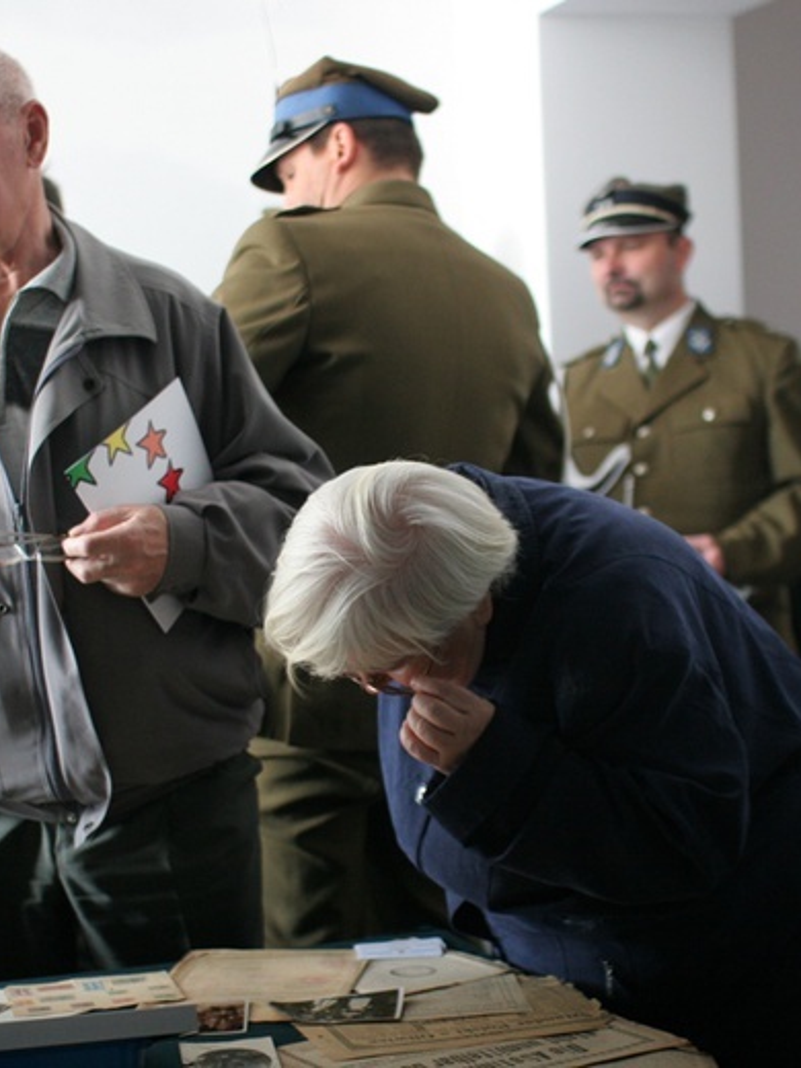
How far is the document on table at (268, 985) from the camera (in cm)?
198.2
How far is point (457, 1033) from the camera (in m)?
1.79
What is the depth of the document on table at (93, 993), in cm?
188.1
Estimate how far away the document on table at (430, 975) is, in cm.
200.4
